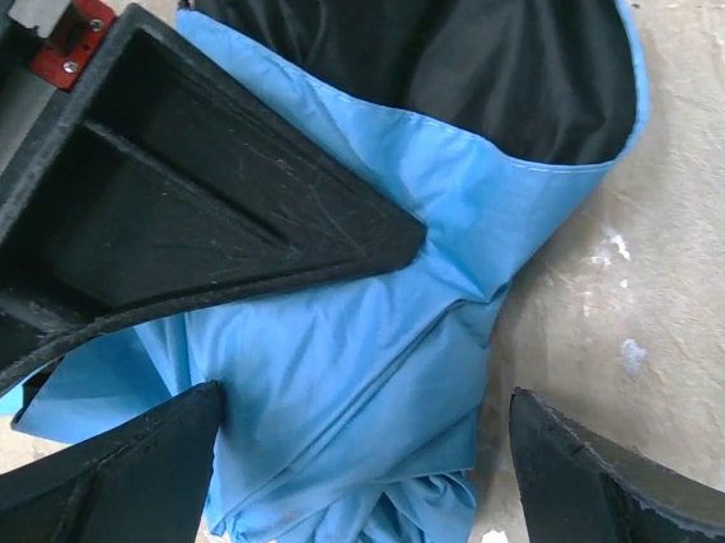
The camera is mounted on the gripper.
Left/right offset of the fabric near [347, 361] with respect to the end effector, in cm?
left by 0.4 cm
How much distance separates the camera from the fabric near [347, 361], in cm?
approximately 13.3 cm
